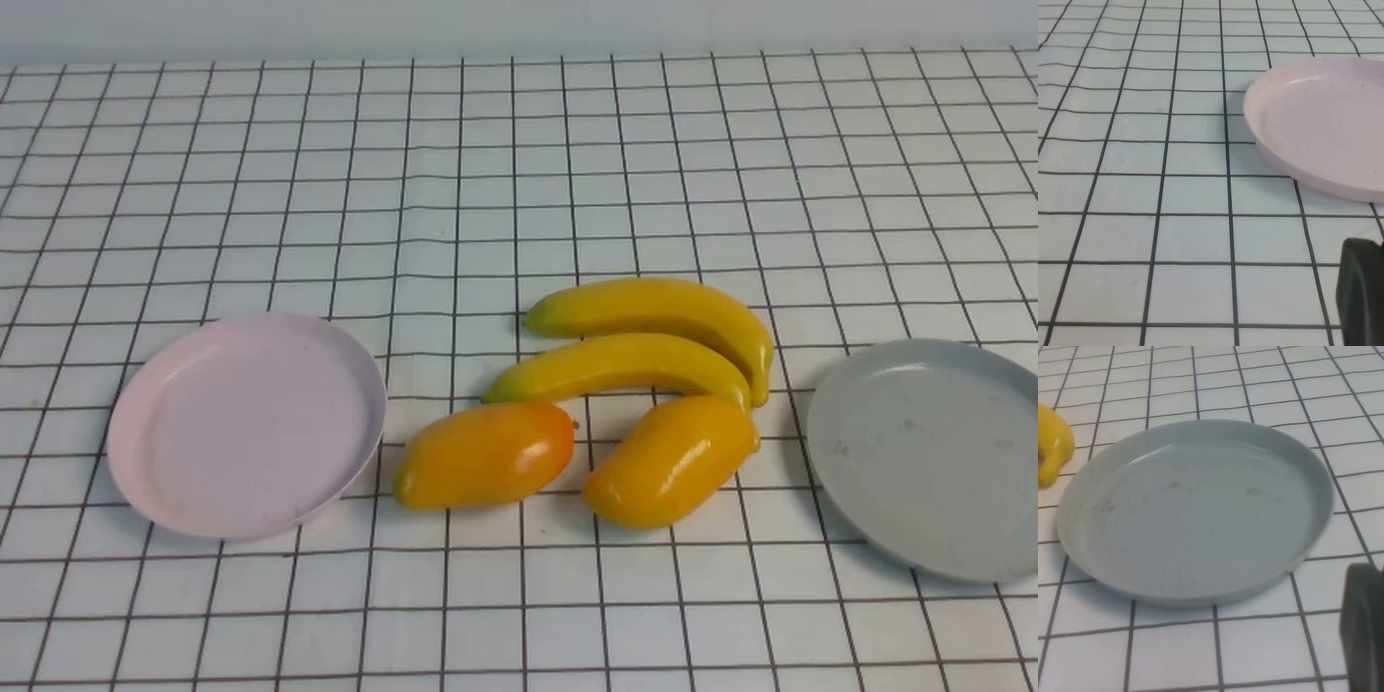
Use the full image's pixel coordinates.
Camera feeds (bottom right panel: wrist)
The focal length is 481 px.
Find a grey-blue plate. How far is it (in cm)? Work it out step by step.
Location: (1192, 508)
Edges: (1057, 513), (1331, 513)
Apparent span = 1331 − 1057 = 274 px
Real span ≈ 18.8 cm
Depth = focal length × real span ÷ apparent span = 481 × 18.8 ÷ 274 = 33.0 cm
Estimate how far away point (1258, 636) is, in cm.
26.9
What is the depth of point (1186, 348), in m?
0.579
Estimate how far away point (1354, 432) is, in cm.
40.8
